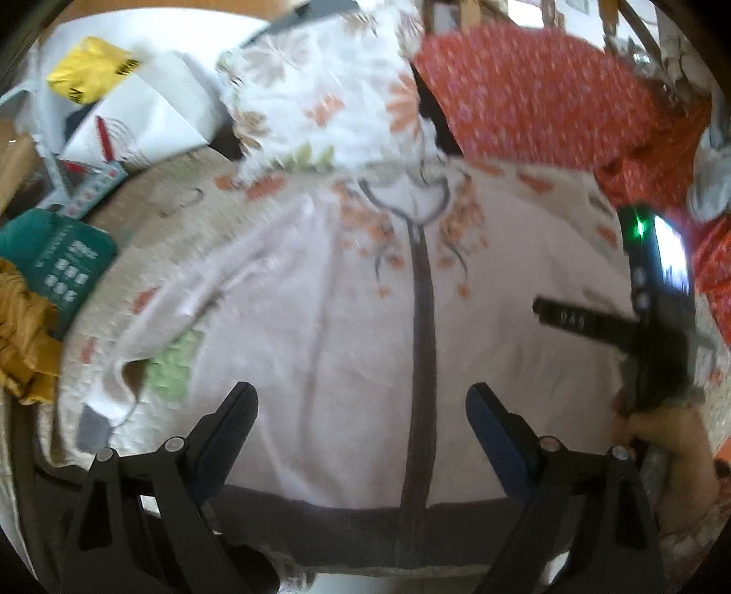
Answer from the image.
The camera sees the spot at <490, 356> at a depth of 23 centimeters.
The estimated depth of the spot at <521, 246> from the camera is 32 centimeters.
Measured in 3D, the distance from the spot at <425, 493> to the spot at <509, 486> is 13 centimeters.
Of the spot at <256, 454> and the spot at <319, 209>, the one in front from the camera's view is the spot at <256, 454>.
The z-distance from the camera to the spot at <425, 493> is 17 centimeters.
